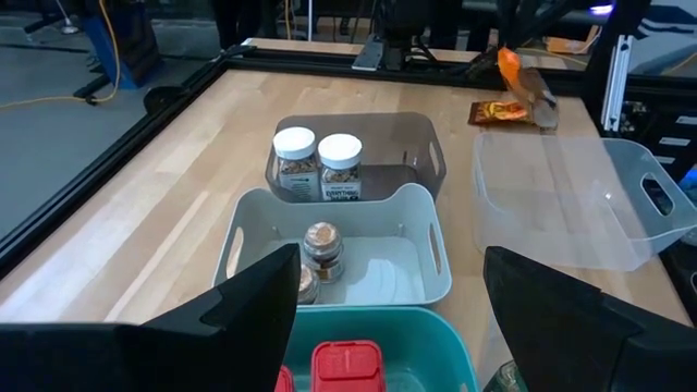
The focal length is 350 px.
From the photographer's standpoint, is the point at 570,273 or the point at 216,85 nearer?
the point at 570,273

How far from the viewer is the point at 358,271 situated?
0.387m

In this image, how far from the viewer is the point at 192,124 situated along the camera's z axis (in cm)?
60.9

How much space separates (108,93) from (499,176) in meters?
2.957

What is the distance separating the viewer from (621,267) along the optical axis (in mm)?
379

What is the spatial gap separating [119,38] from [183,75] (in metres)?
0.458

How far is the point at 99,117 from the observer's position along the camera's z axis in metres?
2.326

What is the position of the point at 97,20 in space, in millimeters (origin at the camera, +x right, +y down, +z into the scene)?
(-1661, -1175, 2278)

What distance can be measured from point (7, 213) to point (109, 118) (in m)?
0.868

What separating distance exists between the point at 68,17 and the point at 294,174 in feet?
14.480

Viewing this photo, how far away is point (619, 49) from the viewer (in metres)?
0.576

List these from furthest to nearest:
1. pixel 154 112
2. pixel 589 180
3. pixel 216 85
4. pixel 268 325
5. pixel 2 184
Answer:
pixel 2 184
pixel 216 85
pixel 154 112
pixel 589 180
pixel 268 325

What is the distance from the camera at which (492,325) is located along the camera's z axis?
342 millimetres

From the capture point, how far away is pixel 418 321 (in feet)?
0.888

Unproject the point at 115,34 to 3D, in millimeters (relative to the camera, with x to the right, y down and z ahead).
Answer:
(-1594, -1120, 2358)

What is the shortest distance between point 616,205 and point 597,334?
1.609 feet

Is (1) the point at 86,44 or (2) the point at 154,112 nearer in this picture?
(2) the point at 154,112

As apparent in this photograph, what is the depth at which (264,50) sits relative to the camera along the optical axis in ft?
2.648

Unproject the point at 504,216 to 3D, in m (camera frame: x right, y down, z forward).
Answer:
(0.159, 0.017, 0.365)

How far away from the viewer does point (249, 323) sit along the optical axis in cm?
6.8

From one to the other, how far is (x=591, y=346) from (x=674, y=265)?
0.440 m

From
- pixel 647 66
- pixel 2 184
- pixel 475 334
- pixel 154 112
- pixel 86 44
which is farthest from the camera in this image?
pixel 86 44

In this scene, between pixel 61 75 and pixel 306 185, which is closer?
pixel 306 185
